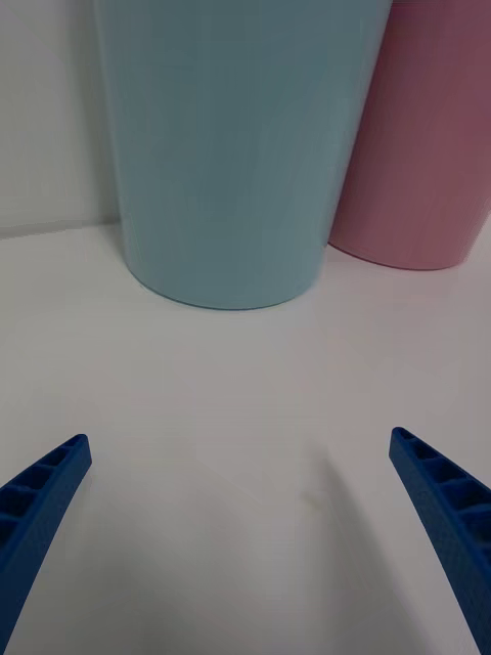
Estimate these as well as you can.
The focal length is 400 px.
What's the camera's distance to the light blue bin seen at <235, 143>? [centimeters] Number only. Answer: 19.3
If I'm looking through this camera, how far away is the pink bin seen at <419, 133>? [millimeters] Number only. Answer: 263
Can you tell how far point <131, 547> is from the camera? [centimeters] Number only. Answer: 14.3
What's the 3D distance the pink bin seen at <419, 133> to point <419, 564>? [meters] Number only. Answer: 0.251
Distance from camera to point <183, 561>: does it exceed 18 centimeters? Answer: no
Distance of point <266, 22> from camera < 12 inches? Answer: yes
